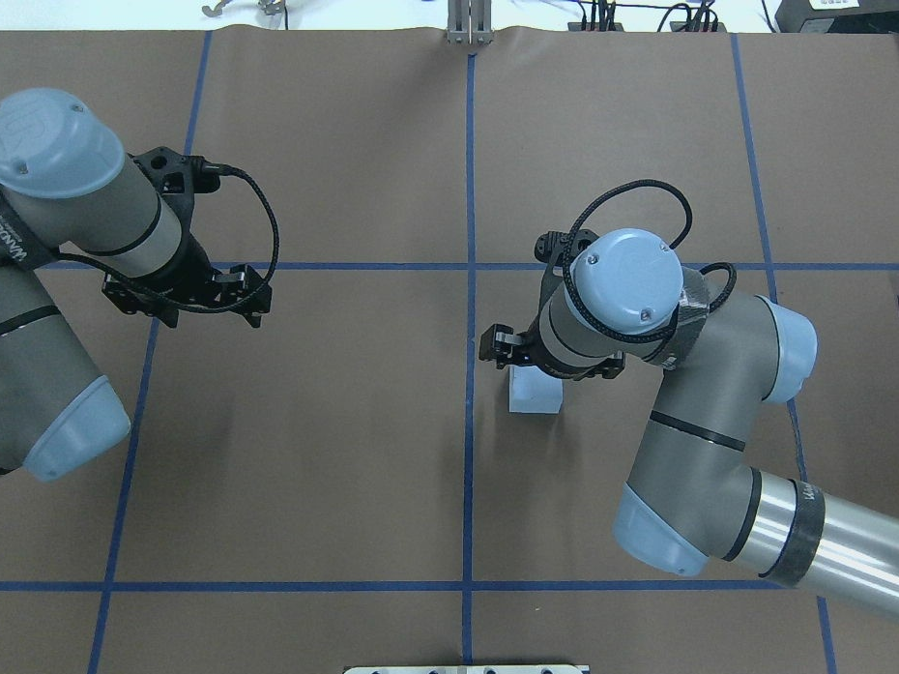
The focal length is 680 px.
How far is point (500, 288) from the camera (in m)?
0.889
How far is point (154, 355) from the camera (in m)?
0.853
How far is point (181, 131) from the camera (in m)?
0.972
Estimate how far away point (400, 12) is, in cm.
119.9
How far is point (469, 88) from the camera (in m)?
1.004
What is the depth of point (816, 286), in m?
0.895
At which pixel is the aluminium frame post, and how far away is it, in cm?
(469, 22), 99.1 cm
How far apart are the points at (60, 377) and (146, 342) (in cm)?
40.4
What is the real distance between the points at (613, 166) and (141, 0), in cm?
90.4
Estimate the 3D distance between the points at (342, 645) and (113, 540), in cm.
28.9
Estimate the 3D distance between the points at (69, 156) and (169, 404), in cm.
44.8
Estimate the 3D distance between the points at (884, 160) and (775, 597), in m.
0.639
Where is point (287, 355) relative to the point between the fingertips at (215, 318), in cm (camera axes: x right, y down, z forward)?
4.7, 4.2, 11.0
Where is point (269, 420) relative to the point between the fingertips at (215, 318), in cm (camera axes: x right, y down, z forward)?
3.4, 12.0, 8.0
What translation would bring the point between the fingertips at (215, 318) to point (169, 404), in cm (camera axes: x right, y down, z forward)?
-8.9, 10.2, 8.4
